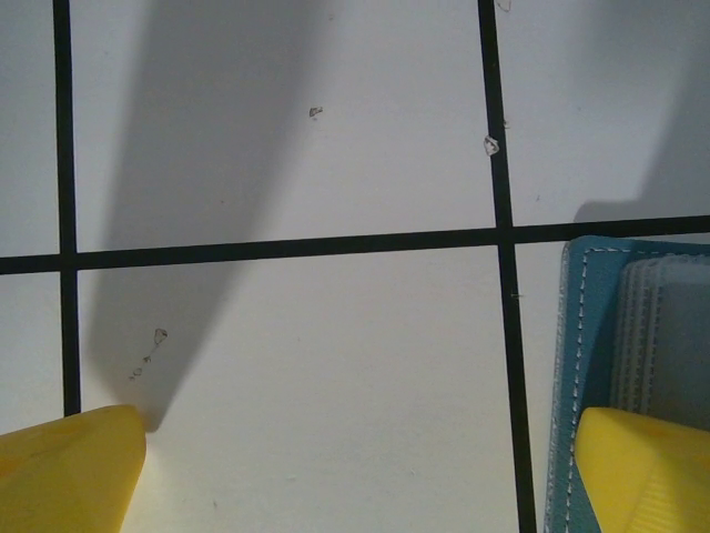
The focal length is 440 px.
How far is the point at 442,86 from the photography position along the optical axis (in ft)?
0.334

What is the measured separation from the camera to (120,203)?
0.100 meters

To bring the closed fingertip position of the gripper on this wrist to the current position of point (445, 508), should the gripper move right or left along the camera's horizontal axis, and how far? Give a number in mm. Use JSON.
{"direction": "right", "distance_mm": 19}

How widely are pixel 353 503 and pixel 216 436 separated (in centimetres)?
3.4

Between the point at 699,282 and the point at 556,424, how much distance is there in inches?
1.70

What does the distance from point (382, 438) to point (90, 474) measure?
0.057 metres

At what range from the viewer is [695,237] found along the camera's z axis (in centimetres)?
10.0

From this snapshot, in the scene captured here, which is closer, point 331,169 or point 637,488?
point 637,488

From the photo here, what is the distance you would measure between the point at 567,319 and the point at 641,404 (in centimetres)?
2.4

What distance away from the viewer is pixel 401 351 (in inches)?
3.88

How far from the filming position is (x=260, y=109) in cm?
10.1

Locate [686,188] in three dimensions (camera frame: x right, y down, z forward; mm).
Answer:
(77, -19, 101)

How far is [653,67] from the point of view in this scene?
10.2 centimetres

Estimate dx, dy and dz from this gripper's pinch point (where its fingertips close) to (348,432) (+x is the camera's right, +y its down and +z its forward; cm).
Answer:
(-0.2, 0.2, 0.4)

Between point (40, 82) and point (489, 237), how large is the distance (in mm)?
110

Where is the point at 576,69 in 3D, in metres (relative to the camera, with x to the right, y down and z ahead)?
(0.052, -0.047, 0.102)

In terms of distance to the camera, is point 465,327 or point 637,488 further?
point 465,327

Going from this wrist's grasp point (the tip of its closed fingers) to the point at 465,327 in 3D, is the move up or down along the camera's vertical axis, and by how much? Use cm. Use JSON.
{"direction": "up", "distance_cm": 2.1}

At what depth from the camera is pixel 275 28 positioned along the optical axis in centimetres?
10.2

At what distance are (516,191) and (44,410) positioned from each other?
0.386 feet

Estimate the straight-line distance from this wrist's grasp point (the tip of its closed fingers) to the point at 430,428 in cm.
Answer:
1.7

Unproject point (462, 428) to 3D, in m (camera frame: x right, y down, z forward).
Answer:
(0.024, 0.035, 0.098)

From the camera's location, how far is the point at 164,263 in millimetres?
99

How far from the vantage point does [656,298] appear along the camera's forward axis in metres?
0.094

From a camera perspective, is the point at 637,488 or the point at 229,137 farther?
the point at 229,137
